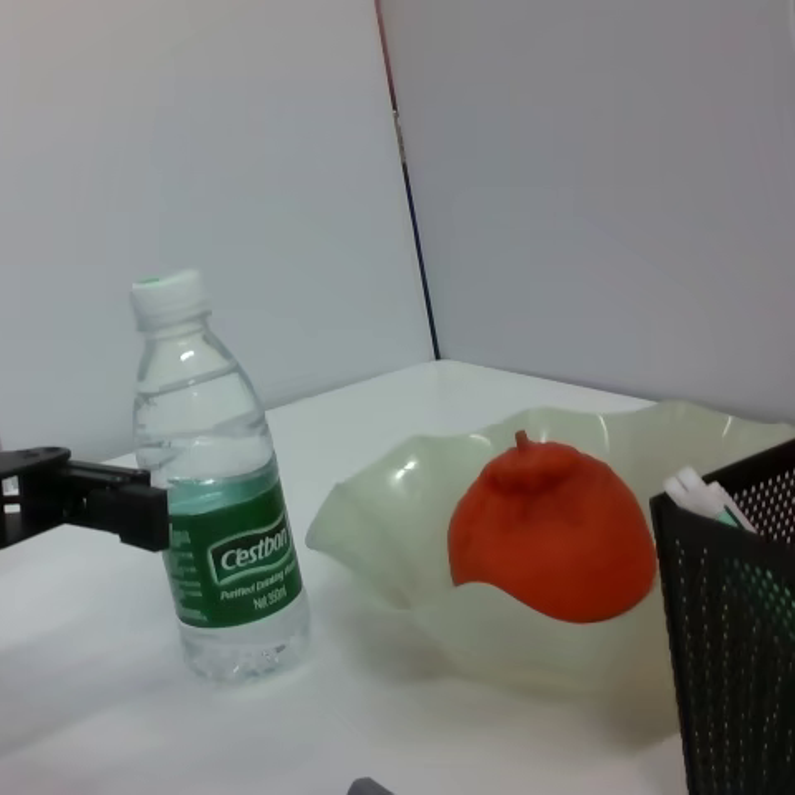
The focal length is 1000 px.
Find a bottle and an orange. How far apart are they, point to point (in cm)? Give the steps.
Bottle: at (224, 530), depth ≈ 42.1 cm
Orange: at (555, 530), depth ≈ 42.2 cm
Gap in the image plane ≈ 13.9 cm
Depth gap = 42.2 - 42.1 = 0.1 cm
Total distance = √(gap in the image plane² + depth gap²) = √(13.9² + 0.1²) = 13.9 cm
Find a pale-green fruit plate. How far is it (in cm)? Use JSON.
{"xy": [398, 515], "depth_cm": 49.8}
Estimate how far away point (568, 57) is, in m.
0.677
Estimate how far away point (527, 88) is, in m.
0.723
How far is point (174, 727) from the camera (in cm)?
41.7
